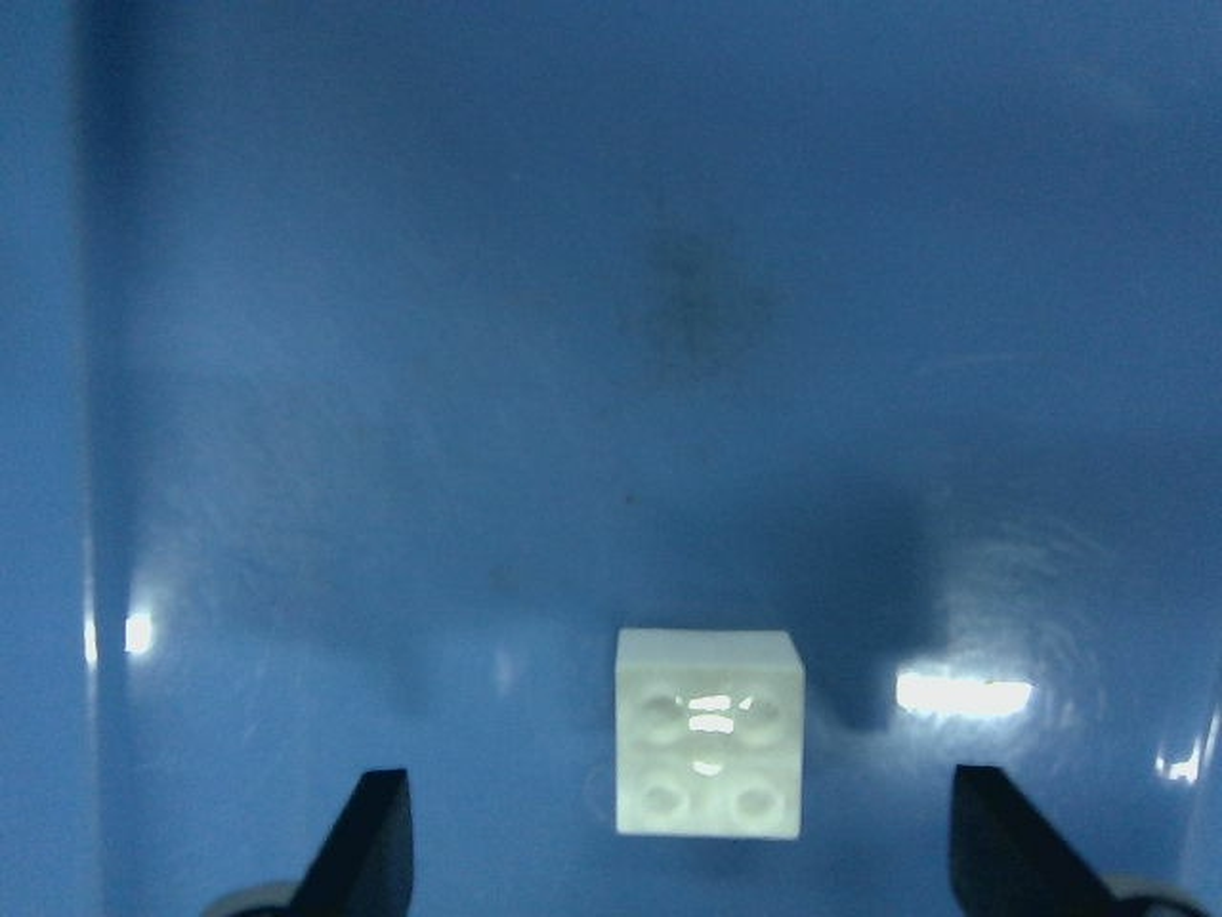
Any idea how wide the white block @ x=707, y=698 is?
Roughly 32 millimetres
